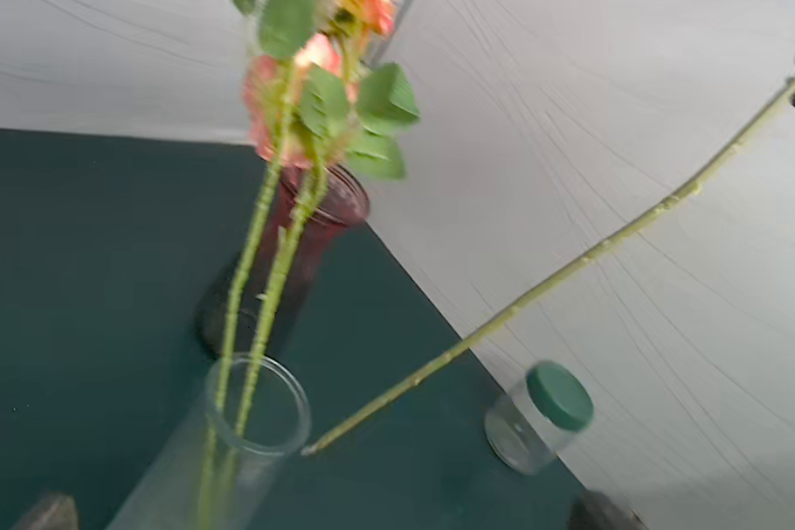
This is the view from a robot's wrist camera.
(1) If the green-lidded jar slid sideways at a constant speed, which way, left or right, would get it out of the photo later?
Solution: left
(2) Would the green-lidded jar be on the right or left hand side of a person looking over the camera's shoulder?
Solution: right
